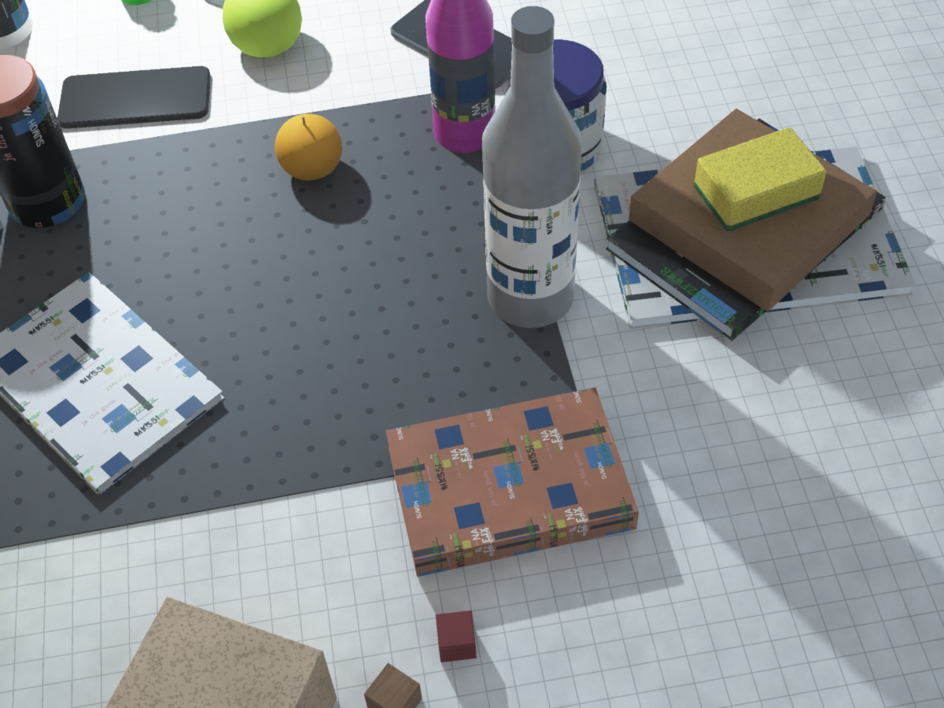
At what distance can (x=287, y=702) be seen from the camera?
855 mm

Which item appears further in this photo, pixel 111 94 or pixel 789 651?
pixel 111 94

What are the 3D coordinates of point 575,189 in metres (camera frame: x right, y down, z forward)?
(0.080, -0.127, 1.022)

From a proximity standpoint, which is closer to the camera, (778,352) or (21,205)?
(778,352)

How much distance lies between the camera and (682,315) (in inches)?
44.33

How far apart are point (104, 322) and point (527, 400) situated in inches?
14.62

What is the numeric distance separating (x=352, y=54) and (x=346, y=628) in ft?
2.070

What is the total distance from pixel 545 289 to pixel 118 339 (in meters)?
0.366

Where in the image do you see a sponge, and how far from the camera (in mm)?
(759, 178), 1099 mm

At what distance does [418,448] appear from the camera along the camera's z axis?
1.032 m

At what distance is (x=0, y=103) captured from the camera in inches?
43.11

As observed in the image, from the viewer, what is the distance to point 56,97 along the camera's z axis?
132.4 centimetres

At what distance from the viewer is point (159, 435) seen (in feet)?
3.497

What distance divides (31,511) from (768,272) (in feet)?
2.044

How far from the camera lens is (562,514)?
993 millimetres

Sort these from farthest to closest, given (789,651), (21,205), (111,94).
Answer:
(111,94), (21,205), (789,651)

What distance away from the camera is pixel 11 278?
1.182 meters

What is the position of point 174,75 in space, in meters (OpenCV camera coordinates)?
(-0.299, -0.280, 1.326)

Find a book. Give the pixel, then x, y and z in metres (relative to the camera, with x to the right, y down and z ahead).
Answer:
(510,481), at (0.029, 0.098, 1.012)
